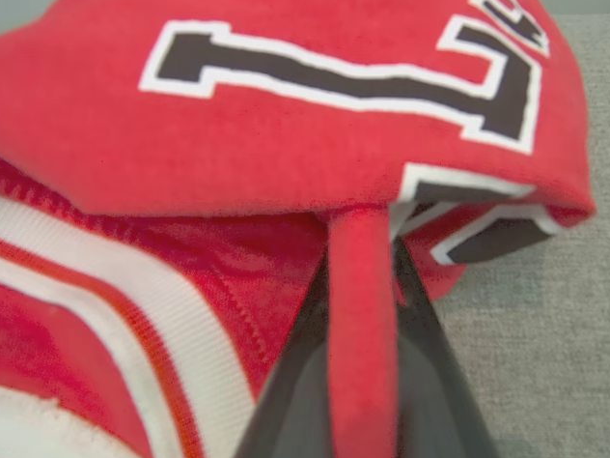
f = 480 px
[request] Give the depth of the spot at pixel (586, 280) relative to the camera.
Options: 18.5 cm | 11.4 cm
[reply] 11.4 cm
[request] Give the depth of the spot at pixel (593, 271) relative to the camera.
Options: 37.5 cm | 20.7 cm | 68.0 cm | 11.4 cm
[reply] 11.4 cm
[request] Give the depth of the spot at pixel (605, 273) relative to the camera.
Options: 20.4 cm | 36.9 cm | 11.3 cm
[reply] 11.3 cm
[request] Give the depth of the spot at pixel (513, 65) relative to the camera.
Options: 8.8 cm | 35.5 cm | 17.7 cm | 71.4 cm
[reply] 8.8 cm
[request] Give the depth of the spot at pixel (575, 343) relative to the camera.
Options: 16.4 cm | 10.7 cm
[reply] 10.7 cm
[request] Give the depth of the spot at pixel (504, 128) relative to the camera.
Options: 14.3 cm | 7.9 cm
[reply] 7.9 cm
